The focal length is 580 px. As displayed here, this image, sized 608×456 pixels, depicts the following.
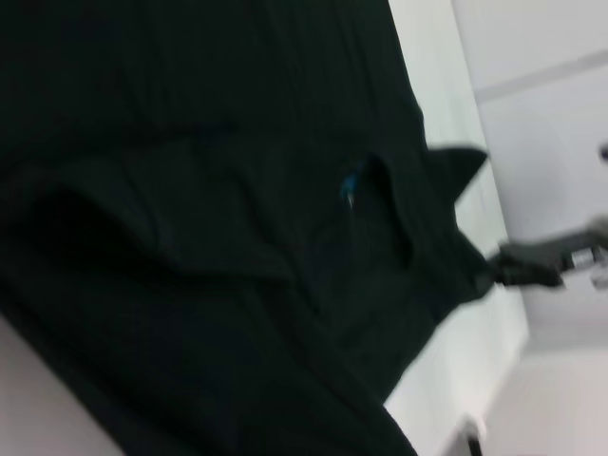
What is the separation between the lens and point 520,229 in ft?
2.719

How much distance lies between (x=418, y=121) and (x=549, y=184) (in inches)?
13.10

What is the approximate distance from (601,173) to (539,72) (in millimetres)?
156

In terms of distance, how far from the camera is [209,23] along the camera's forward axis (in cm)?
29.0

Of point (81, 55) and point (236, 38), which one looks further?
point (236, 38)

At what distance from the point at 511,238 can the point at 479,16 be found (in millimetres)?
314

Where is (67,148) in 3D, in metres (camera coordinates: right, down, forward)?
(-0.081, -0.029, 0.205)

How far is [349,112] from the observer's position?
425 millimetres

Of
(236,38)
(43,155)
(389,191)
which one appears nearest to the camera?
(43,155)

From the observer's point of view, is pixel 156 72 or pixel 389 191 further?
pixel 389 191

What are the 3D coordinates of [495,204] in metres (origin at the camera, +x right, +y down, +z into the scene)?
(0.272, -0.036, 0.801)

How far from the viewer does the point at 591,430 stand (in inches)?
28.45

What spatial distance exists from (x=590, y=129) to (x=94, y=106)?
71.6 cm

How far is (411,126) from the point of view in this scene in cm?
54.0

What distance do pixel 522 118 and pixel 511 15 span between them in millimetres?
138

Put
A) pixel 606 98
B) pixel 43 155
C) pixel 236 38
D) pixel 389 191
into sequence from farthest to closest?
pixel 606 98
pixel 389 191
pixel 236 38
pixel 43 155

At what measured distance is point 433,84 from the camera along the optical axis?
0.650m

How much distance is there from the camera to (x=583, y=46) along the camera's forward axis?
0.750 meters

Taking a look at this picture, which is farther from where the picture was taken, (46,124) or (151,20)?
(151,20)

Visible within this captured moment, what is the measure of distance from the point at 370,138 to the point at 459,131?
29.9 cm

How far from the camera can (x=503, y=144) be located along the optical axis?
0.815 m

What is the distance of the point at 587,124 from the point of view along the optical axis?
0.761 m

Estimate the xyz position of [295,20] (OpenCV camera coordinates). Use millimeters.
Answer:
(-1, -135, 374)
